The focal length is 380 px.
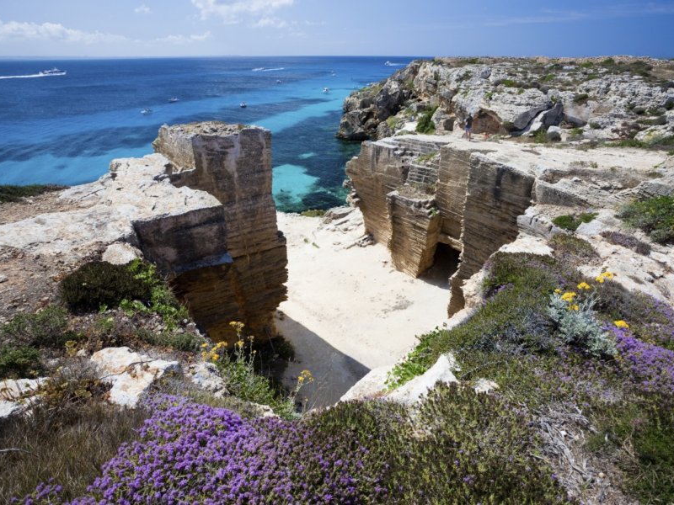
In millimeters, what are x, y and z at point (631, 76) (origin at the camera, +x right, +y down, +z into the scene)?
(17749, -10637, 22179)

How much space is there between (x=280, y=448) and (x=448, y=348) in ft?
7.85

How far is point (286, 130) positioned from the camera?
4752 centimetres

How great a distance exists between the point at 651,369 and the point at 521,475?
2070 mm

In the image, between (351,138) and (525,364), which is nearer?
(525,364)

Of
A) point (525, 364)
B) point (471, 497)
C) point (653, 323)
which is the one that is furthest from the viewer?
point (653, 323)

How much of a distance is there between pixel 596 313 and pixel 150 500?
4819mm

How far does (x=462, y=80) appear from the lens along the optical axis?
31600mm

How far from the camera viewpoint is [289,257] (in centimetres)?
1760

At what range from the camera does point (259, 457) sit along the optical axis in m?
2.51

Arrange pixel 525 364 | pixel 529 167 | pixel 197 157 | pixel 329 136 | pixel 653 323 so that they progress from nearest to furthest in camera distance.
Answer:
pixel 525 364 < pixel 653 323 < pixel 197 157 < pixel 529 167 < pixel 329 136

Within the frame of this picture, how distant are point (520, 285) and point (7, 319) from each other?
6402 millimetres

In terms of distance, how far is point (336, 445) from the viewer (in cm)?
269

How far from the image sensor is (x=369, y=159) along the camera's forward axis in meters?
16.2

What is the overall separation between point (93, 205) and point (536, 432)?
8.02 m

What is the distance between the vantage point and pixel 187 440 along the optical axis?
8.30 ft

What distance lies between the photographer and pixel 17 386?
3.28 meters

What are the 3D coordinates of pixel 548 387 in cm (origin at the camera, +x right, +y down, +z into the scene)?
(185, 118, 323)

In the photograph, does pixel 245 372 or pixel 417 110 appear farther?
pixel 417 110

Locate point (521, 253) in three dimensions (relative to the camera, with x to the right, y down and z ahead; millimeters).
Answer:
(3107, 20, 6234)

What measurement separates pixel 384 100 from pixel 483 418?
1755 inches

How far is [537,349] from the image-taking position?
3.87m

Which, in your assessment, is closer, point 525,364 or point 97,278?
point 525,364
